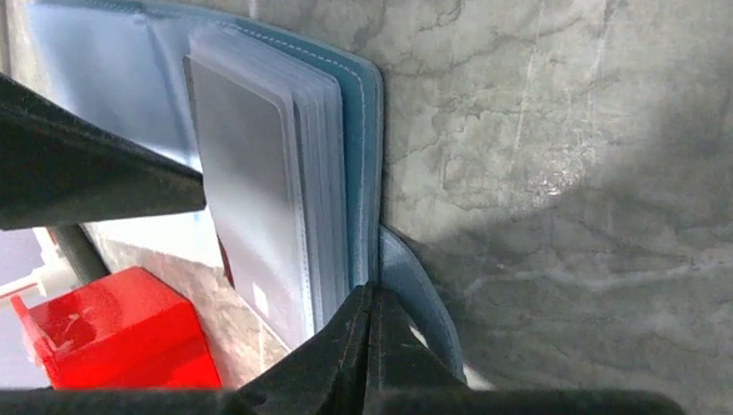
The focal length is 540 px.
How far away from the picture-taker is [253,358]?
0.269 metres

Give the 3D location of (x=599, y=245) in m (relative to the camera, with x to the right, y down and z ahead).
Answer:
(0.041, 0.007, 0.093)

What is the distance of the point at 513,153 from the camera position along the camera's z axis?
0.100 m

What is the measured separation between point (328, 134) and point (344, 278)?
43 millimetres

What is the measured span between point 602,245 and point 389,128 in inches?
2.17

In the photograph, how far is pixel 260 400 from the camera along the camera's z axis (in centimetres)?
7.2

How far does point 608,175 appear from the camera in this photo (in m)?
0.087

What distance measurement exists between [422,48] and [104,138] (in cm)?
10.9

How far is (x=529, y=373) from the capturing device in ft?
0.385

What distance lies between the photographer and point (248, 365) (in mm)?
278

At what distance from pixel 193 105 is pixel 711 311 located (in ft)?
0.513

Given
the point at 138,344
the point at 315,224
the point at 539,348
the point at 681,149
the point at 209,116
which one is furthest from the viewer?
the point at 138,344

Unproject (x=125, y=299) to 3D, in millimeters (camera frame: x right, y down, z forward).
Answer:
(-148, 57, 340)

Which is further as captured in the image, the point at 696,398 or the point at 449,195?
the point at 449,195

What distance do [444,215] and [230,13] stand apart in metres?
0.091

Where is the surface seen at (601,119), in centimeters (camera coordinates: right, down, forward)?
(3.7, -1.4, 8.5)

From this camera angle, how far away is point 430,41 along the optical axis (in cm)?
10.7

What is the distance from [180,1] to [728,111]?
0.563ft

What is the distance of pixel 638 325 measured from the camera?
3.60 inches

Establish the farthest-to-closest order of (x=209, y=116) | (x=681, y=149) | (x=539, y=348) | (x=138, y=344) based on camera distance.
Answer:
(x=138, y=344), (x=209, y=116), (x=539, y=348), (x=681, y=149)

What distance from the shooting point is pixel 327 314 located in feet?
0.513

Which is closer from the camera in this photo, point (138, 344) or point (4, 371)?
point (138, 344)

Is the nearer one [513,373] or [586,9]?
[586,9]
